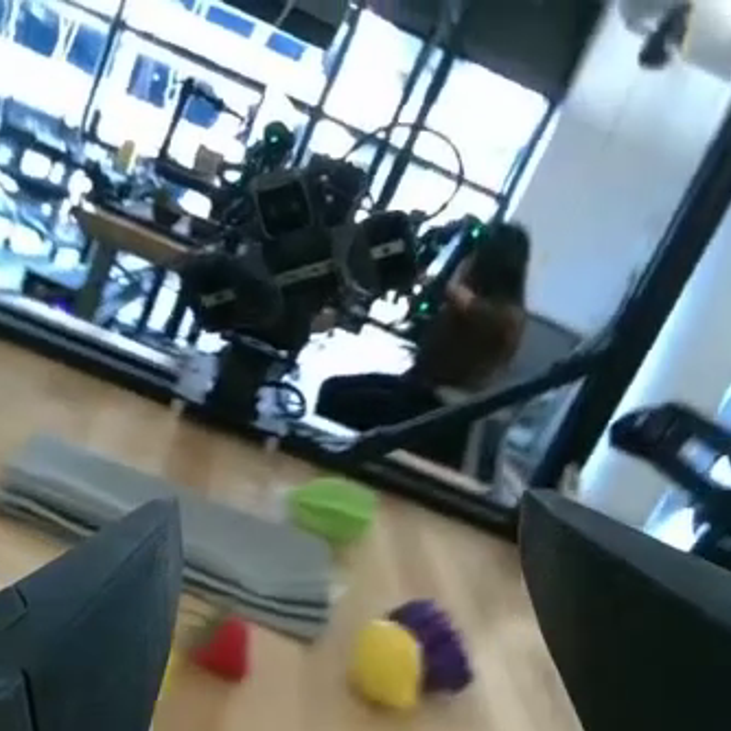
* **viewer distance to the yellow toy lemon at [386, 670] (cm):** 41.5
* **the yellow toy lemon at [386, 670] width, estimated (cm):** 4.0
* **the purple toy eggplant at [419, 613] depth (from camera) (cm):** 46.3
